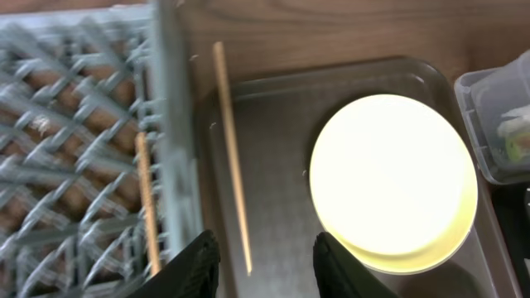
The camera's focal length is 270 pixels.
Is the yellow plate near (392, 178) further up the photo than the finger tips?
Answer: Yes.
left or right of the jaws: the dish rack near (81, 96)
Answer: Left, I think.
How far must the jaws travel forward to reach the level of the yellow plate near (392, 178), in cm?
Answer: 18.3 centimeters.
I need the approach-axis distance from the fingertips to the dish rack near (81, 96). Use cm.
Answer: 19.5 centimeters more.
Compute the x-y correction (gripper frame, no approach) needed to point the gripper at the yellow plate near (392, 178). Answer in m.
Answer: Shift 0.140 meters to the right and 0.088 meters down.
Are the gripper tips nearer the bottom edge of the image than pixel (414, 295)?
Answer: No.
